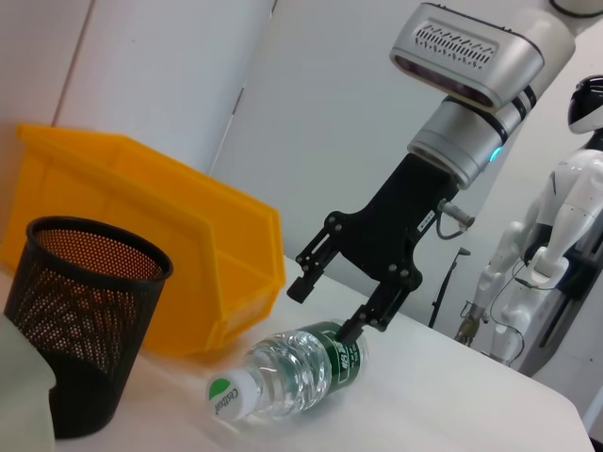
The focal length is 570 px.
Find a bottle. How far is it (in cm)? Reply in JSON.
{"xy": [287, 372], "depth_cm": 40.5}
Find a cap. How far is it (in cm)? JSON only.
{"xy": [233, 391], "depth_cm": 36.9}
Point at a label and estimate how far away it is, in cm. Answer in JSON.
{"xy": [344, 357], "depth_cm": 45.7}
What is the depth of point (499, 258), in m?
2.225
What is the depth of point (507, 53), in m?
0.362
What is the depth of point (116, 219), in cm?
43.8
